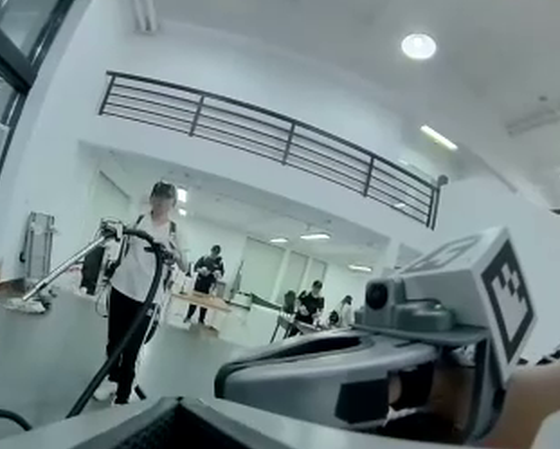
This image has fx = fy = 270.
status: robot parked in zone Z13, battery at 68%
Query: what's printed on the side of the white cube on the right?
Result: a black and white square marker
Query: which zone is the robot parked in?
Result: the robot is parked in zone Z13.
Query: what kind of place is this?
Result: it's a big indoor room with white walls and a railed upper level.
Query: Can you tell if the point at (389, 255) is closer to the camera than the person at (135, 289)? Format: JSON
Result: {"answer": false}
Query: What distance separates the point at (289, 143) from the camera? Measure in feet. Format: JSON
Result: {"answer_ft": 15}
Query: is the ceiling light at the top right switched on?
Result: yes, the round ceiling light is on.
